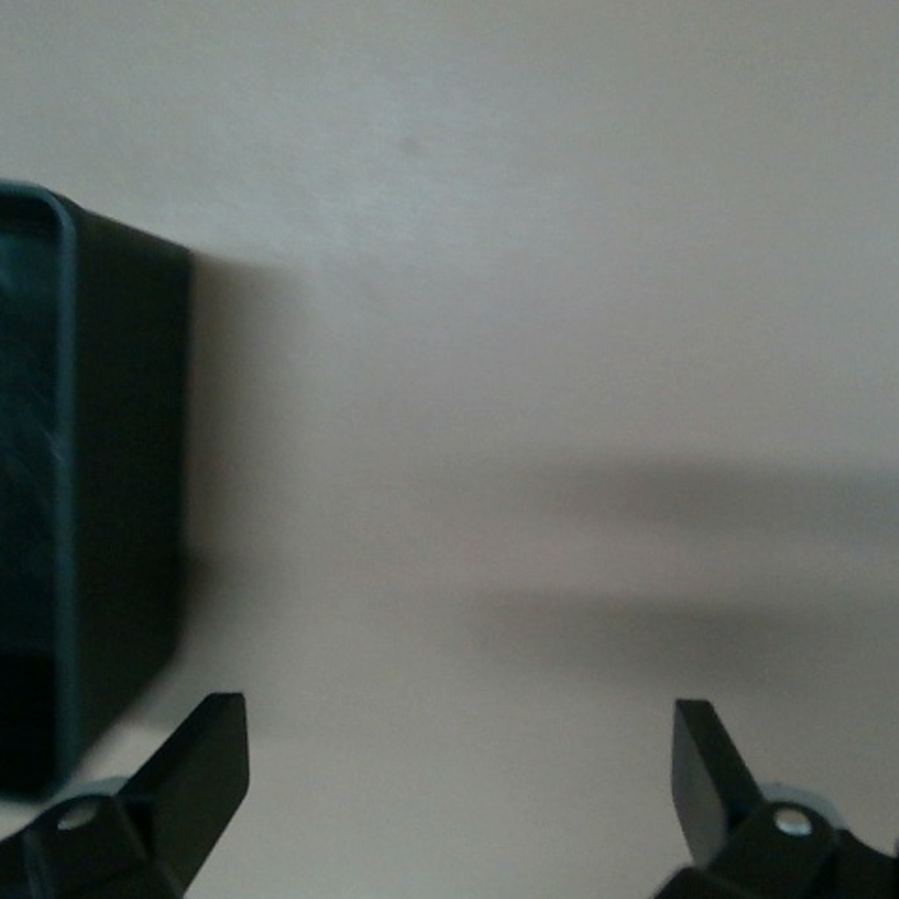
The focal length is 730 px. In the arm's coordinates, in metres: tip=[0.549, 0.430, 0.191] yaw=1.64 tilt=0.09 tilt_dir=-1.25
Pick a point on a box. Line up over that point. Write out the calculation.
Box: at (25, 471)
Spot straight below the gripper: (524, 521)
Error right in the image: about -0.247 m
Error up in the image: about 0.027 m
Image right, in the arm's axes = (cos(yaw), sin(yaw)) = (cos(1.64), sin(1.64)) = (-0.069, 0.998)
Image up, in the arm's axes = (-sin(yaw), cos(yaw)) = (-0.998, -0.069)
Move = error right * image right + error up * image up = -0.247 * (-0.069, 0.998) + 0.027 * (-0.998, -0.069) = (-0.010, -0.248) m
New position = tip + move = (0.549, 0.430) + (-0.010, -0.248) = (0.539, 0.182) m
Distance to move = sqrt((-0.010)^2 + (-0.248)^2) = 0.248 m
Lined up before moving (within 0.02 m)? 0.248 >= 0.02, so no
